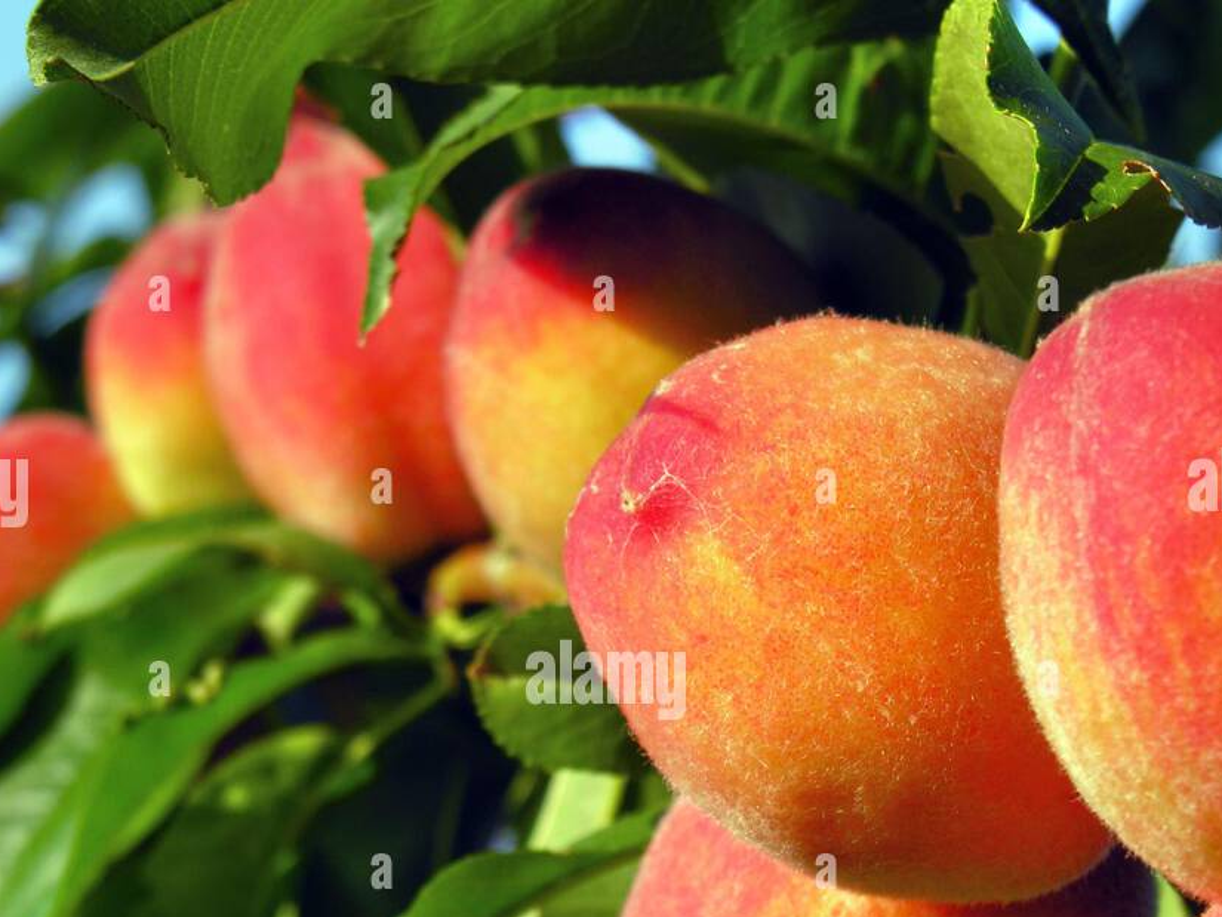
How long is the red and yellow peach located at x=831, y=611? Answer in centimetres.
6.7

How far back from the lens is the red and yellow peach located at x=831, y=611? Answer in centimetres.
35.4

